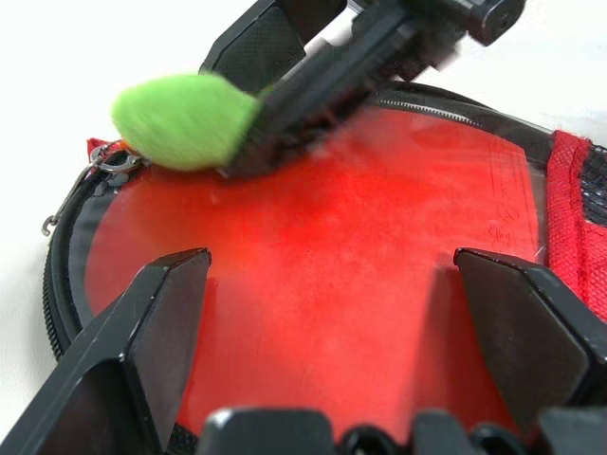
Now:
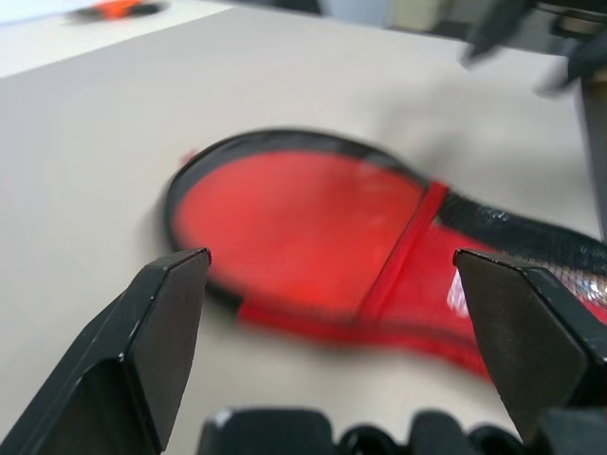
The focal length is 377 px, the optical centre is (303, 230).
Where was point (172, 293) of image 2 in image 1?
on the gripper
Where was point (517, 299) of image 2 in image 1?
on the gripper
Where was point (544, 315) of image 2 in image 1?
on the gripper
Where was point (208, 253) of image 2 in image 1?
on the gripper
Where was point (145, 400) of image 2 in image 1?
on the gripper
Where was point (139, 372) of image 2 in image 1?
on the gripper
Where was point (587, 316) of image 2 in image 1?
on the gripper
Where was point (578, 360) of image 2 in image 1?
on the gripper
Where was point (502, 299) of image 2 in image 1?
on the gripper
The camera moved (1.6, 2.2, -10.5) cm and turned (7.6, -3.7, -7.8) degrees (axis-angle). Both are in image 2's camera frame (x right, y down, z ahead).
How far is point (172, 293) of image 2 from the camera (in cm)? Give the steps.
In image 1: it moves with the camera, so can't triangulate
Estimated depth ≈ 7.4 cm
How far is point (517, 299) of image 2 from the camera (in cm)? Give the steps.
In image 1: it moves with the camera, so can't triangulate
Estimated depth ≈ 7.5 cm
